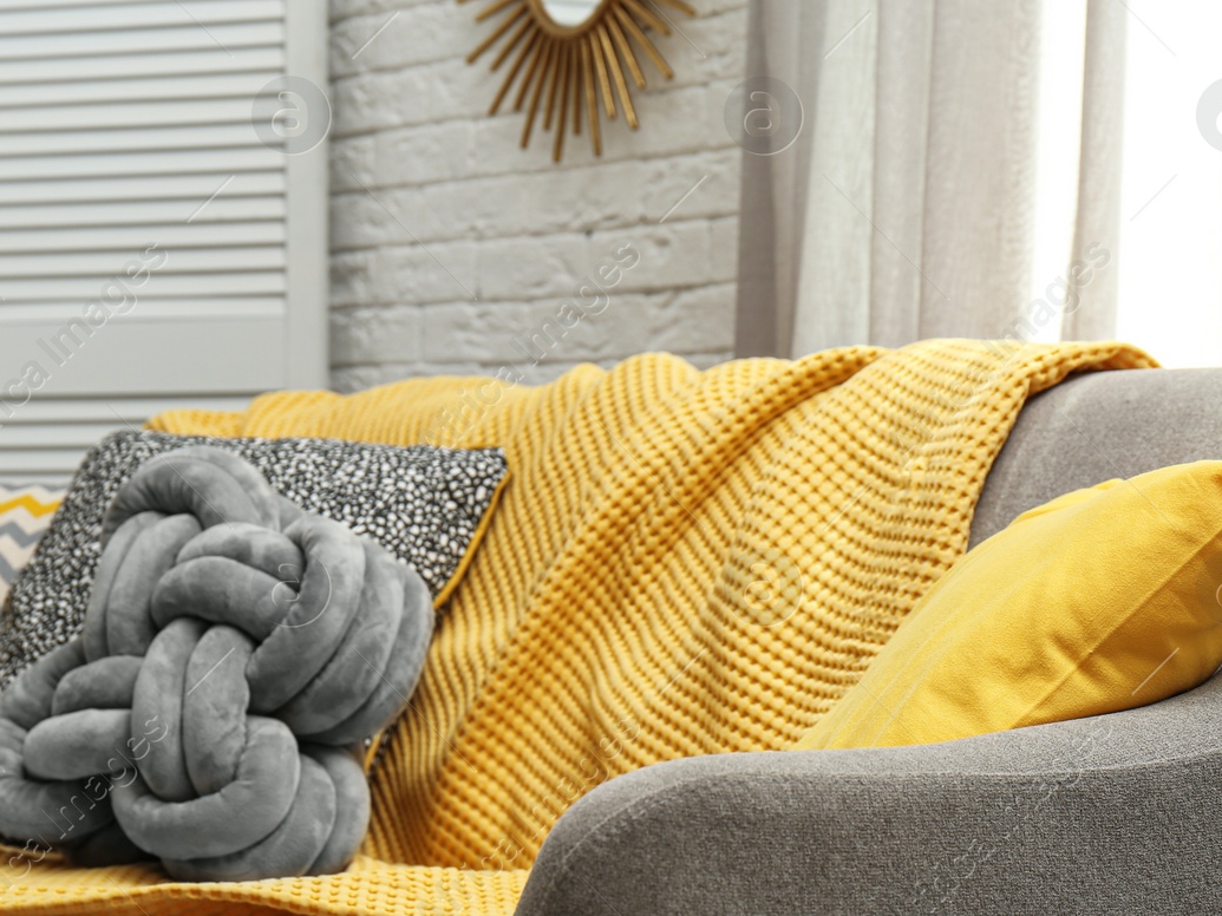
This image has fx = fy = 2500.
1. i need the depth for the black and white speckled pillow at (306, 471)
2.17 meters
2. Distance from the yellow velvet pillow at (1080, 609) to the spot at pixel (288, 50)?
1.92 meters
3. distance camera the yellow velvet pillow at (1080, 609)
1.56 meters
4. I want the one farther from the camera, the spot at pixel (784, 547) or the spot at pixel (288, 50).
The spot at pixel (288, 50)
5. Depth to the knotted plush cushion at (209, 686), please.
1.91 meters
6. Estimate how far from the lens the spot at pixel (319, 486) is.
2.15 meters
